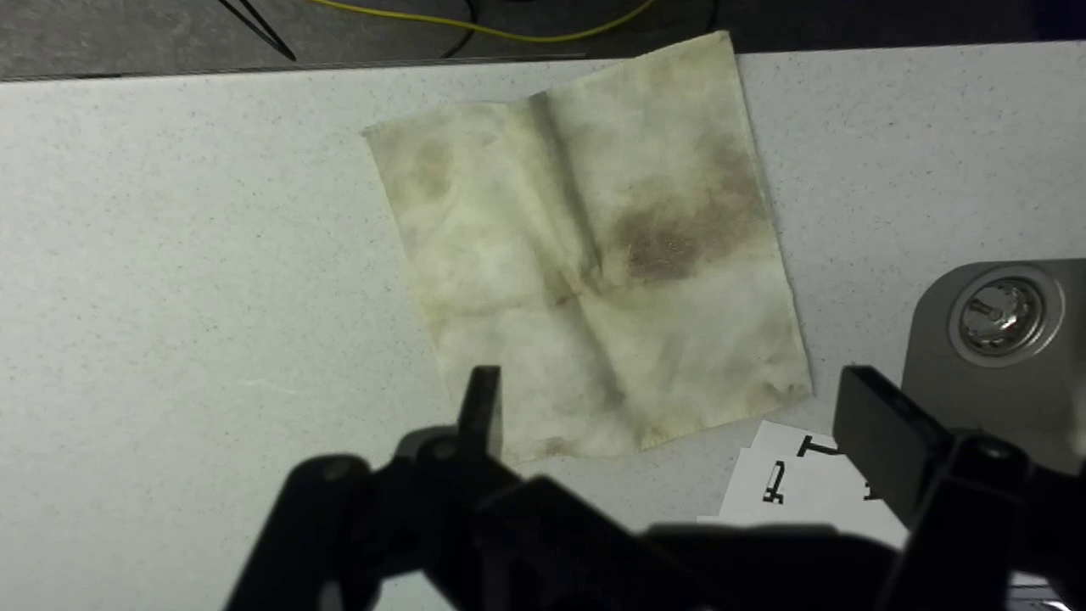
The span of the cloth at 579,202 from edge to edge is 10.5 in.
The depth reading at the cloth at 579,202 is 17.7 in.
